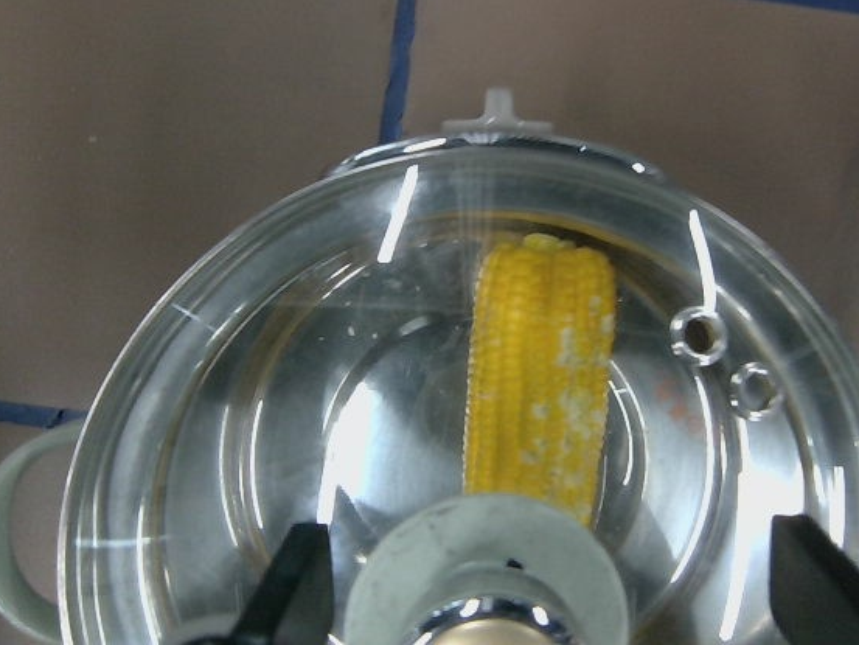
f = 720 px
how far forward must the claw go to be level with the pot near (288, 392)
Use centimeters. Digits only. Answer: 12.4
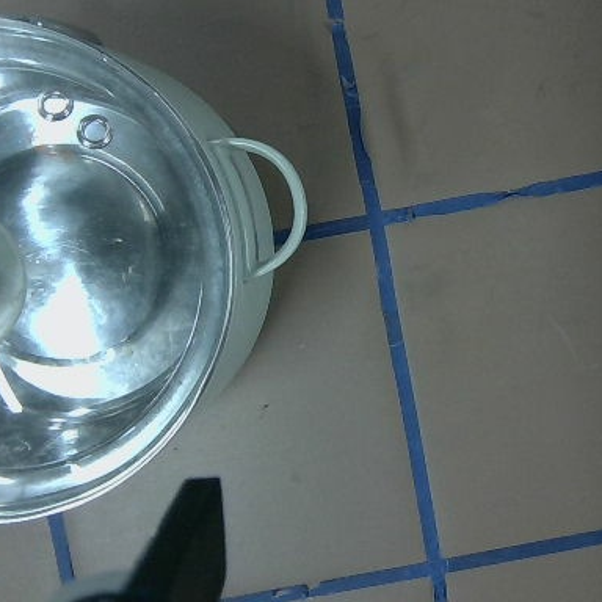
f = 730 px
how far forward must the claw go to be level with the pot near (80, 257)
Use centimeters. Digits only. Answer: 26.4
